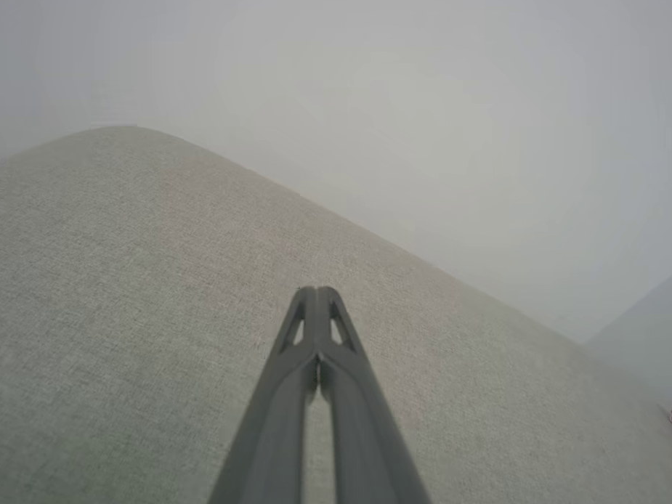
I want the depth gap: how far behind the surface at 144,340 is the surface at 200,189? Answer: 15cm.
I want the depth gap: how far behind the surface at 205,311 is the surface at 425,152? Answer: 38cm.
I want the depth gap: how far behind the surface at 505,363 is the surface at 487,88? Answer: 19cm.
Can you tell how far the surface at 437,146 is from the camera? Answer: 61cm.
